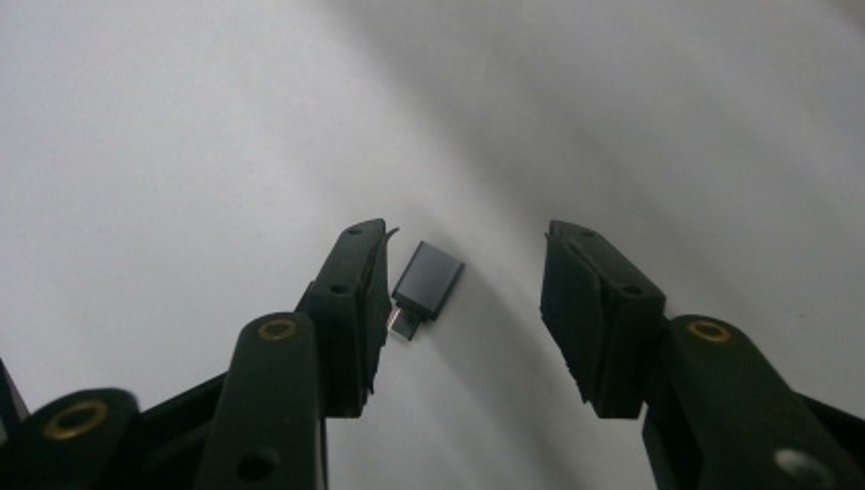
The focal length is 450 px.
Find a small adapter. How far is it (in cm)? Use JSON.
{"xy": [431, 274], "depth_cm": 12.5}
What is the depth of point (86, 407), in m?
0.056
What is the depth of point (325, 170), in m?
0.143
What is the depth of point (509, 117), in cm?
14.0
